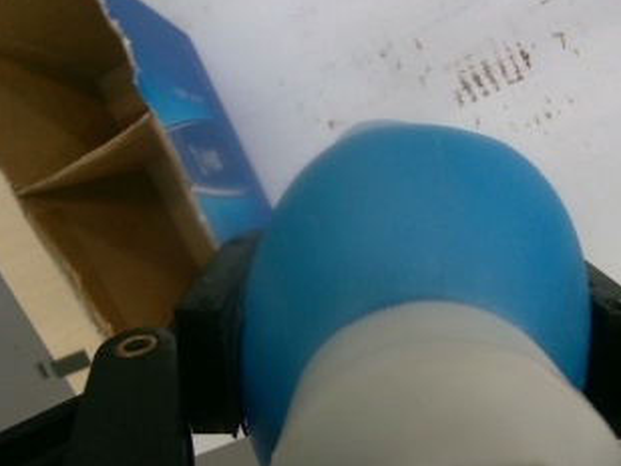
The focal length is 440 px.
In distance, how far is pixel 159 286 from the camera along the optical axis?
1.201 ft

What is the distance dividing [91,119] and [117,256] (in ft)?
0.43

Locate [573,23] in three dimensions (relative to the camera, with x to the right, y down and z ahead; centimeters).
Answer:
(22.9, -18.3, 35.9)

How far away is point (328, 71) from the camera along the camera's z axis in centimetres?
39.2

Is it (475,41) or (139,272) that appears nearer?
(139,272)

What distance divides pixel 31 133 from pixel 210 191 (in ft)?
0.42

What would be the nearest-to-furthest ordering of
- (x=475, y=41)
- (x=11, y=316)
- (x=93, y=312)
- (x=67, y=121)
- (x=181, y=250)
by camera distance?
1. (x=93, y=312)
2. (x=67, y=121)
3. (x=475, y=41)
4. (x=181, y=250)
5. (x=11, y=316)

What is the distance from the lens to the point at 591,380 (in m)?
0.08

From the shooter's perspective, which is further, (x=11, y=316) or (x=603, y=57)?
(x=11, y=316)

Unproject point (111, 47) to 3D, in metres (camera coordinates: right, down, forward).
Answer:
(-0.164, -0.154, 0.373)

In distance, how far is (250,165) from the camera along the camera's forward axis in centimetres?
41.1

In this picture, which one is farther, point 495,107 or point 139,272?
point 495,107

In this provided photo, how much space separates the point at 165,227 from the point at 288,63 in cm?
18.8

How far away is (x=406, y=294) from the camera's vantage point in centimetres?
6.6

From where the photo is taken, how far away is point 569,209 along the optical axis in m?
0.39

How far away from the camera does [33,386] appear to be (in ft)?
4.22

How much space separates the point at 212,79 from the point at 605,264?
410mm

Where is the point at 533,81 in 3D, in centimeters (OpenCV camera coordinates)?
(19.9, -13.5, 37.2)

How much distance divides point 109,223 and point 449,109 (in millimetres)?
298

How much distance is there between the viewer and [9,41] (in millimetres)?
299

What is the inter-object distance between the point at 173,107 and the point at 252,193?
0.356 ft

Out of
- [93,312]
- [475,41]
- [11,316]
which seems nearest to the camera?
[93,312]

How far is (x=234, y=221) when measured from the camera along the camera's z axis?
30.5 cm
